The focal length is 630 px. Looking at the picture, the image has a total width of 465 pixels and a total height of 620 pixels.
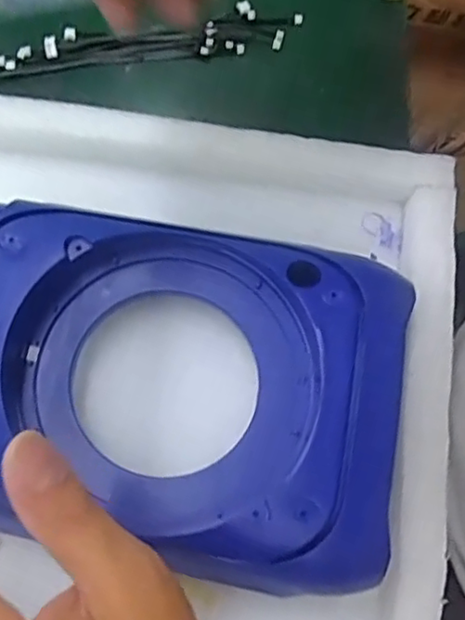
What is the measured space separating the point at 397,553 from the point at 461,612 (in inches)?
6.65

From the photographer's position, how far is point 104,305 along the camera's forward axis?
32.5cm

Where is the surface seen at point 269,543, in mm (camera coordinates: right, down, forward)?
(15, 101, 272)

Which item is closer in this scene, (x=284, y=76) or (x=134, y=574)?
(x=134, y=574)

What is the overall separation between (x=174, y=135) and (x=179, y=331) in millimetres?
115

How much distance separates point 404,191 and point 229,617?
246 mm

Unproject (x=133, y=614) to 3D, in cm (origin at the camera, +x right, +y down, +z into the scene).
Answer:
(-3.1, 9.5, 19.2)

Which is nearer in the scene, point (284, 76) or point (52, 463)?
point (52, 463)

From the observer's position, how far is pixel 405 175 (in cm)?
36.0

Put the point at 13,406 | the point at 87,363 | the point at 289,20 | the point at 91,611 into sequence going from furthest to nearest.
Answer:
the point at 289,20 > the point at 87,363 > the point at 13,406 > the point at 91,611

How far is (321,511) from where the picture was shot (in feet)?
0.887

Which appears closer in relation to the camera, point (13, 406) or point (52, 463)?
point (52, 463)

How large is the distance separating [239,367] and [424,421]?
99 millimetres

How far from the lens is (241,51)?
1.398 ft

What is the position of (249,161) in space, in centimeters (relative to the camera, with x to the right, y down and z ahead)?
(0.9, -8.7, 36.7)

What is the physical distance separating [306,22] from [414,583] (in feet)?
1.155

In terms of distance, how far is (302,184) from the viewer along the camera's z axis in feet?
1.223

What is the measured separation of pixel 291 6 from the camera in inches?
16.84

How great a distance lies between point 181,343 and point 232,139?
0.122 metres

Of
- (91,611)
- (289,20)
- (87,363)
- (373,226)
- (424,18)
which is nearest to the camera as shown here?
(91,611)

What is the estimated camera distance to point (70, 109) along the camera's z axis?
1.181ft

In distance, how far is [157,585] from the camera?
205 mm

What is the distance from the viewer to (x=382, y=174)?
0.362 metres
